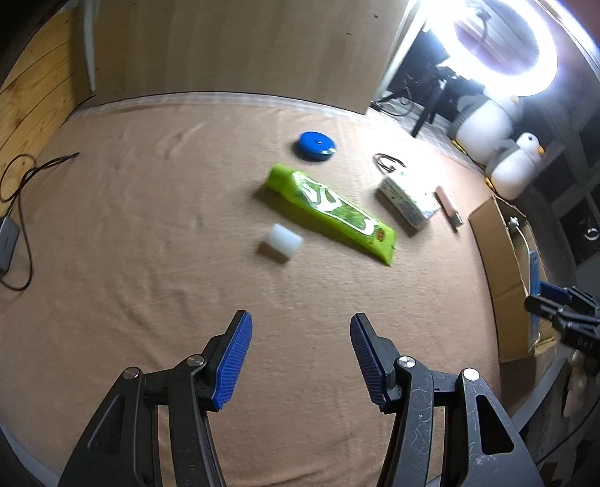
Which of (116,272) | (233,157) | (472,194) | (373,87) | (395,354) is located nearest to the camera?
(395,354)

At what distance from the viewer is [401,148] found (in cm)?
34.5

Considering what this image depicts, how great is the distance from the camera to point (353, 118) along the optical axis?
0.354m

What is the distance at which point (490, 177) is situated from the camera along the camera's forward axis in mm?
408

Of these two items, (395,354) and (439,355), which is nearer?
(395,354)

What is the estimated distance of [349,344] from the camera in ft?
0.594

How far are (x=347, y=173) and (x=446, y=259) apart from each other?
0.550 ft

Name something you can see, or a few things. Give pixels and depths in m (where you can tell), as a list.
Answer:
- tan cloth (149, 244): 0.174 m
- ring light (503, 41)
- plain brown panel (240, 49)

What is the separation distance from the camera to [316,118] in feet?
1.041

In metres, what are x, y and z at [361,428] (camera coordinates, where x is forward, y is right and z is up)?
(0.149, 0.051, -0.144)

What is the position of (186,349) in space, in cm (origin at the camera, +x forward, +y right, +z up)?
(14.8, -8.5, -7.0)

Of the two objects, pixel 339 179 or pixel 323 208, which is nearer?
pixel 323 208

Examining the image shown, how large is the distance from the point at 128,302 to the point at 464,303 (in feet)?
1.178

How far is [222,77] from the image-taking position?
284 millimetres

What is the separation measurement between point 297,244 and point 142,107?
35.1 cm

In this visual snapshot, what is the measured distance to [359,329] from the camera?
10.0 cm

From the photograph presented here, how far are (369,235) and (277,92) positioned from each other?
302 mm

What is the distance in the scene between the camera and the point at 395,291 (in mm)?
215
